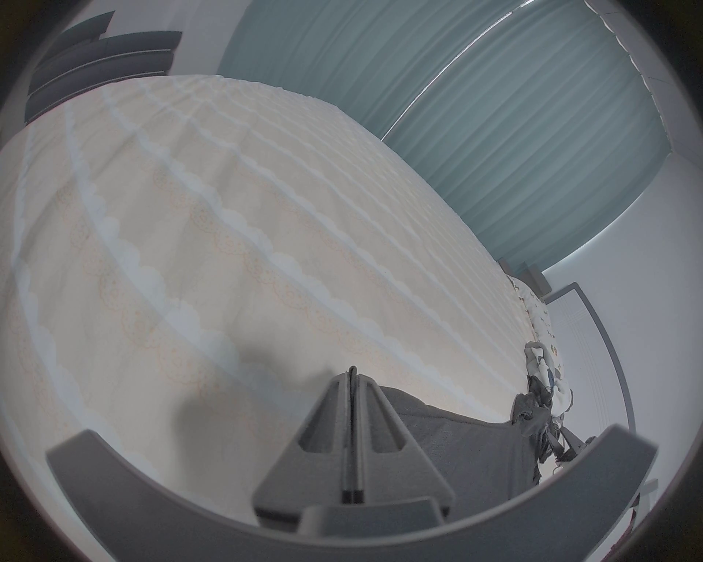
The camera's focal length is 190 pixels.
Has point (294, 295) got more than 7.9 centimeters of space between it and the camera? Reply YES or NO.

YES

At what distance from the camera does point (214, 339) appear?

8.7 centimeters

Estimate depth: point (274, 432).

8.1 centimeters

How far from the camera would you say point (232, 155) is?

16.2 centimeters

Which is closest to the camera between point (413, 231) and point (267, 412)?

Point (267, 412)

